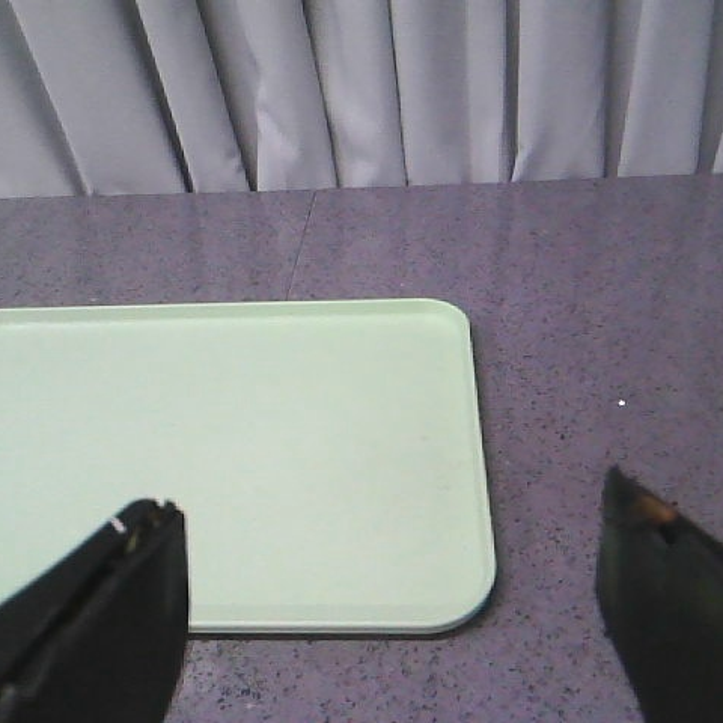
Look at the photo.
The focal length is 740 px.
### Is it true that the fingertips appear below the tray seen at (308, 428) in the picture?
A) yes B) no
A

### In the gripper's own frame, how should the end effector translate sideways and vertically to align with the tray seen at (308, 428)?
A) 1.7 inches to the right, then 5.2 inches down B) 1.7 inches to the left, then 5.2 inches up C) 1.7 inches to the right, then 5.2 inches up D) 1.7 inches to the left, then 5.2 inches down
D

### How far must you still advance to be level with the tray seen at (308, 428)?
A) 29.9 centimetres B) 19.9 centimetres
A

